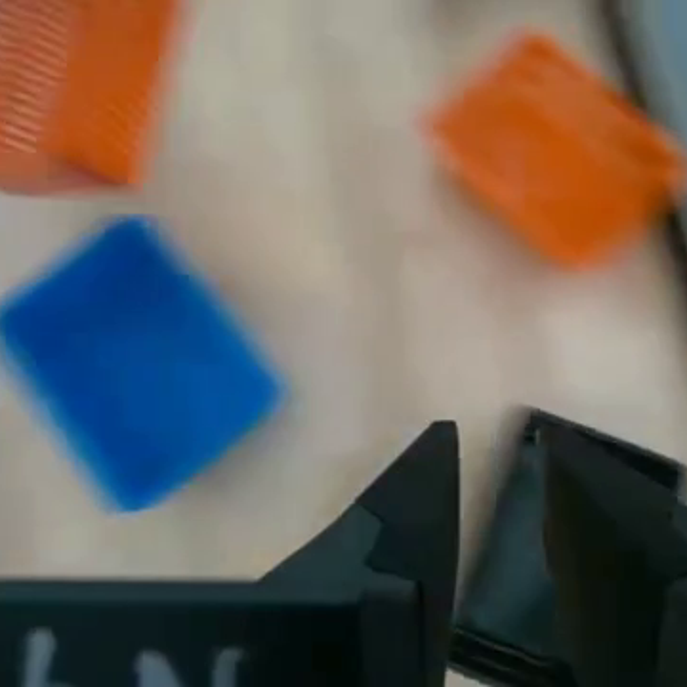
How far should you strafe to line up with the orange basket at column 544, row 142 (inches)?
3.0 in to the right
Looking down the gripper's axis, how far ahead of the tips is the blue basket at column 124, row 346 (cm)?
about 30.8 cm
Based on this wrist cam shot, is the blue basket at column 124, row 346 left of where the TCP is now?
yes
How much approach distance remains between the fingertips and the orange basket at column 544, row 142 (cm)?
about 40.1 cm
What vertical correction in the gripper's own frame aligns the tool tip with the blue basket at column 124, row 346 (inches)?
4.0 in down
